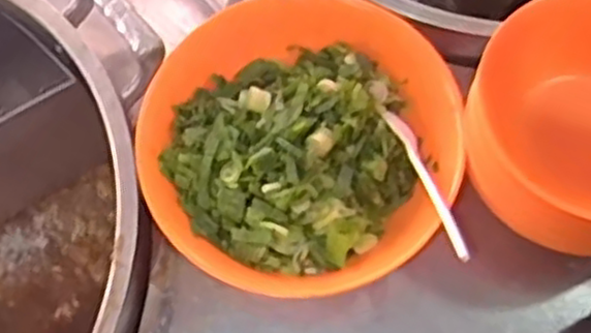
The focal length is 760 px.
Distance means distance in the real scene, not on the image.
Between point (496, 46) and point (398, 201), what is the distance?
127 millimetres

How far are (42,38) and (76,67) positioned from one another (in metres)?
0.045

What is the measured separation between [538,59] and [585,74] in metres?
0.033

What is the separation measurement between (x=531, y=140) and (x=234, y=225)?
20.4 cm

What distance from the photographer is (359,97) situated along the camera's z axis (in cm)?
53.9

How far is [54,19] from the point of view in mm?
570

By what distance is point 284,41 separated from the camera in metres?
0.581

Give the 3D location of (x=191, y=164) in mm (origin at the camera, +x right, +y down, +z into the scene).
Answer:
(-71, -1, 526)

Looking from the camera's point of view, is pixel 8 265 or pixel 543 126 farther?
pixel 8 265

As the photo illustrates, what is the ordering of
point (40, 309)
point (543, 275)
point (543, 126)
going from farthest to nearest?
point (40, 309) > point (543, 275) > point (543, 126)

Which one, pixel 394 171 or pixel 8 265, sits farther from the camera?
pixel 8 265

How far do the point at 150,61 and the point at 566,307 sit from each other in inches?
13.27

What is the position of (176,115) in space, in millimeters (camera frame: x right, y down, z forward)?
(-85, -36, 546)

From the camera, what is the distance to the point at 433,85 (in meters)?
0.541

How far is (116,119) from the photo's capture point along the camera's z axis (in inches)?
21.21

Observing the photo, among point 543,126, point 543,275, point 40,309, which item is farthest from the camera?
point 40,309

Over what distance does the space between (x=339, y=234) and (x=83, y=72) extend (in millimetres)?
222

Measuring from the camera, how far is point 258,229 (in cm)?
50.4

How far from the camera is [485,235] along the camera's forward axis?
557 millimetres

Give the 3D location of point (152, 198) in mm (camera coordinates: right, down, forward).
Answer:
(-96, 21, 518)

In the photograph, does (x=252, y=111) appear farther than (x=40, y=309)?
No

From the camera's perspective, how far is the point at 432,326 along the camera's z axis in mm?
532

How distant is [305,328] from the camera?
0.536m
